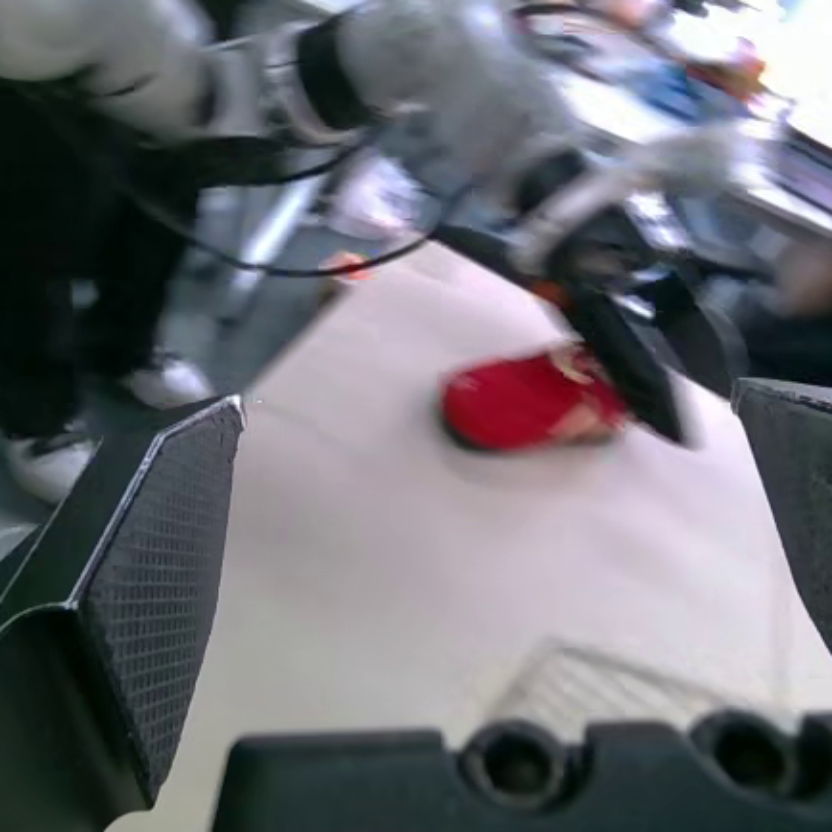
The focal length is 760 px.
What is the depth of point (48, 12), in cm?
27.0
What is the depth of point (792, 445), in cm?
8.9
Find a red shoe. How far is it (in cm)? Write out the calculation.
Location: (549, 399)
Edges: (527, 359), (537, 447)
Size in the image = √((537 − 527)² + (447 − 359)²) = 89 px
Actual size ≈ 6.3 cm
Distance from the camera = focal length × actual size / size in the image = 760 × 6.3 / 89 = 53.8 cm
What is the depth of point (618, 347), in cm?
33.0
